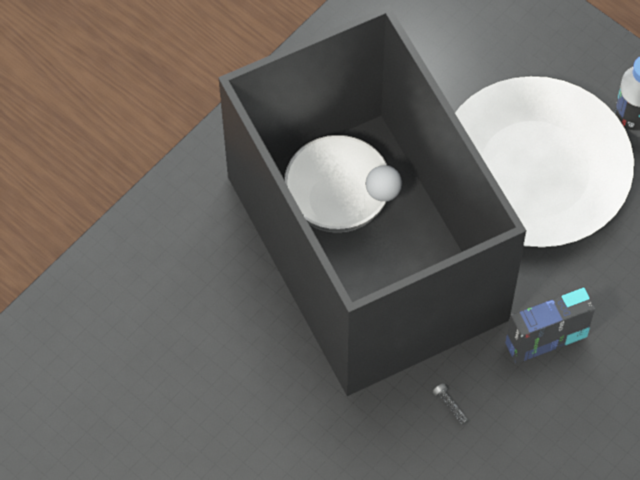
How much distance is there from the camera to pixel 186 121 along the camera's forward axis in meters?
3.30

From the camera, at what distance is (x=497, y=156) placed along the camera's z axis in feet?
7.63

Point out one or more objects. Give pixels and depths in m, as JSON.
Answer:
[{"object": "box", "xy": [549, 325], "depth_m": 2.154}, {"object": "plate", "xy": [551, 155], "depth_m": 2.327}]

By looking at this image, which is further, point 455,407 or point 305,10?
point 305,10

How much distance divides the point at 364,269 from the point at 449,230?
4.21 inches

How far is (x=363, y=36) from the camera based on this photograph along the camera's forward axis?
217.8cm

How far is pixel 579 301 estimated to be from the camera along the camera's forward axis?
2.17 meters

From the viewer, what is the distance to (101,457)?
217.0 cm

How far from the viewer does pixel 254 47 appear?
3.36 metres

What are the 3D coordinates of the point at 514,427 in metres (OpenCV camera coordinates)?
(0.208, 0.201, 2.184)

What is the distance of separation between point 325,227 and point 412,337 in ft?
0.57

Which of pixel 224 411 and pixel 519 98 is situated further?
pixel 519 98

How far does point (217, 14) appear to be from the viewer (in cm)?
338.7

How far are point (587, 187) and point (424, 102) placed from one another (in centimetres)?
25.5

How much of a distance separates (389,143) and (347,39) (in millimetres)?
204

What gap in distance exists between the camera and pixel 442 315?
2.13 metres

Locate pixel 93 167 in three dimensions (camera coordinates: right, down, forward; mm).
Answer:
(-362, -116, 3259)

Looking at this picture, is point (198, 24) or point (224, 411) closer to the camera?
point (224, 411)
